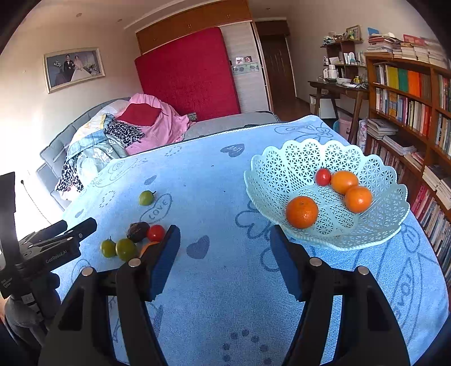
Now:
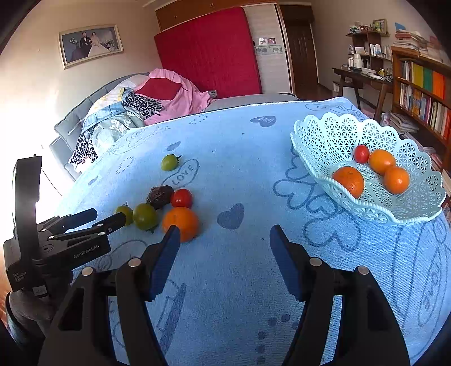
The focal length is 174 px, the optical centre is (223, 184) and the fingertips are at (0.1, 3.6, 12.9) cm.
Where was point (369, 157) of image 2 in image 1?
[331, 179]
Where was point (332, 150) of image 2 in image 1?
[293, 177]
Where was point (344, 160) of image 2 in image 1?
[306, 185]
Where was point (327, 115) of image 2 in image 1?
[287, 143]
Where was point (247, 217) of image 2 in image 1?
[212, 248]
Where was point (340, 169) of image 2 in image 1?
[292, 200]
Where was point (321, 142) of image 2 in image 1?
[282, 171]
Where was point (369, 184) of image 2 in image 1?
[329, 207]
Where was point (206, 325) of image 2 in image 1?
[180, 338]
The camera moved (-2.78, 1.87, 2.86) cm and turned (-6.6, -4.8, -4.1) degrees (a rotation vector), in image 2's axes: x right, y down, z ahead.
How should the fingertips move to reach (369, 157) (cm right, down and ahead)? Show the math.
In image 1: (331, 179)
Lens distortion: too large to triangulate
Estimated depth ~ 18.1 cm
Right of the camera ~ 20.9 cm
Down from the camera ~ -3.9 cm
Offset = (right, down, depth) - fingertips = (20.9, -3.9, 18.1) - (0.1, 3.6, 12.9) = (20.8, -7.5, 5.2) cm
Between the fingers? no
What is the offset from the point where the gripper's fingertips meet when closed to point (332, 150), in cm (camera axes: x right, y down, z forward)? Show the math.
In image 1: (293, 177)
Lens distortion: too large to triangulate
Estimated depth ~ 21.6 cm
Right of the camera ~ 16.1 cm
Down from the camera ~ -5.1 cm
Offset = (right, down, depth) - fingertips = (16.1, -5.1, 21.6) - (0.1, 3.6, 12.9) = (16.0, -8.7, 8.7) cm
Between the fingers? no
